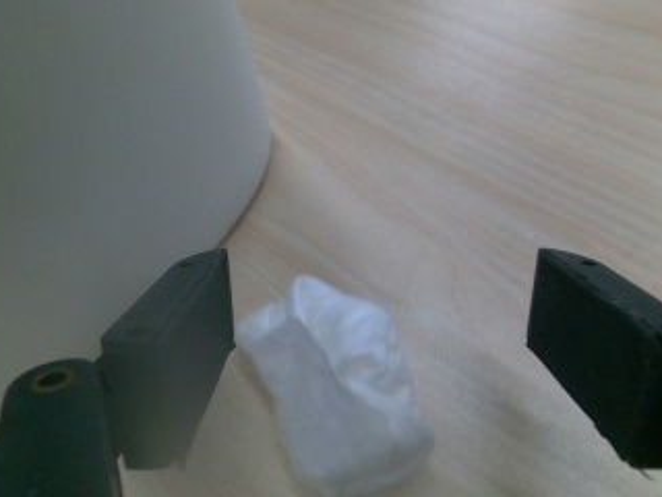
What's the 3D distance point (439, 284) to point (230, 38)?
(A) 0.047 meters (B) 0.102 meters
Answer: B
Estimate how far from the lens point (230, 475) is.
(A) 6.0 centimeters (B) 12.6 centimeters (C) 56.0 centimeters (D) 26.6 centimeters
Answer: B
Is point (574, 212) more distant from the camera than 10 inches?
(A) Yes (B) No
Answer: B
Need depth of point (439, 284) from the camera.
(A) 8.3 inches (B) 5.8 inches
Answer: B
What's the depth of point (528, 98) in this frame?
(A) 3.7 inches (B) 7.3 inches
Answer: B
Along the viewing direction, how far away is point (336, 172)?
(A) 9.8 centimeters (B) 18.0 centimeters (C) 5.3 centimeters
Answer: B
